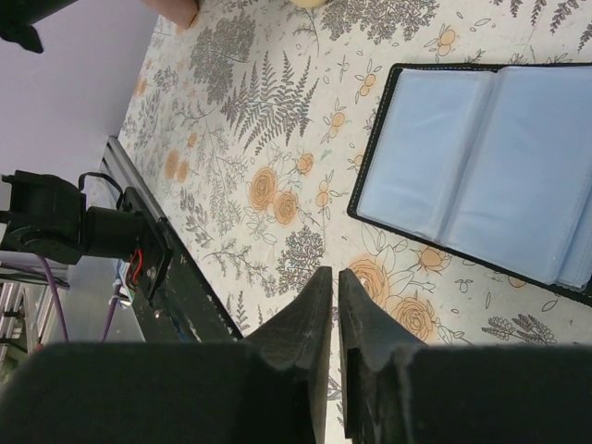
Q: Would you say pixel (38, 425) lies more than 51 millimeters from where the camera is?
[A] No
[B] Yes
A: [A]
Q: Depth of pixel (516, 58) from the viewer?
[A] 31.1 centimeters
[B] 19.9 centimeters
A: [B]
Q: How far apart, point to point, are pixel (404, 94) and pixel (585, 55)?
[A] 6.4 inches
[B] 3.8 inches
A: [B]
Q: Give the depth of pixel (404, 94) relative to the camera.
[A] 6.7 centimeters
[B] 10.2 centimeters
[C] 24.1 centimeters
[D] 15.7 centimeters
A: [C]
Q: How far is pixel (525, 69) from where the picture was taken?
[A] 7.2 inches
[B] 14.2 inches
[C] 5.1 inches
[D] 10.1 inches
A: [A]
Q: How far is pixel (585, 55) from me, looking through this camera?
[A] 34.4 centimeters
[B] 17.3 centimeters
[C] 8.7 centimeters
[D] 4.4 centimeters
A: [B]
